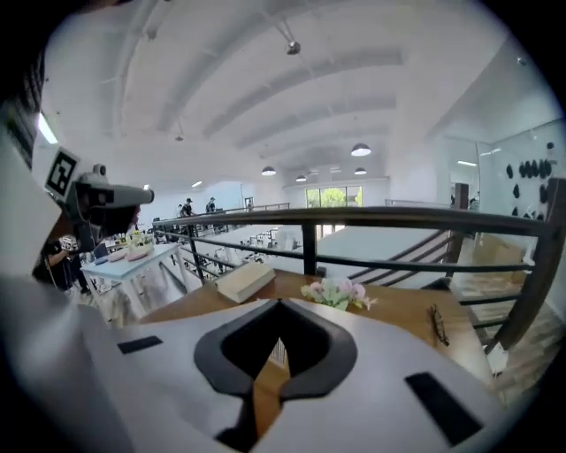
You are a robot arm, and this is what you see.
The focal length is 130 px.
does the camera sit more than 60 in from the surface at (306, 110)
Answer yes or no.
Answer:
Yes.
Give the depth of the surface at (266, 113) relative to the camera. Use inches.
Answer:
121.8 in.
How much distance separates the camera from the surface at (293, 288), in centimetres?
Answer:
49.2 cm.
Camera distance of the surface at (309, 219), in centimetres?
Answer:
57.2 cm.
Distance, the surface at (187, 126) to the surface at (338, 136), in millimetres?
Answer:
5026 mm.
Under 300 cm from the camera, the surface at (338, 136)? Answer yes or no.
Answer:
No.
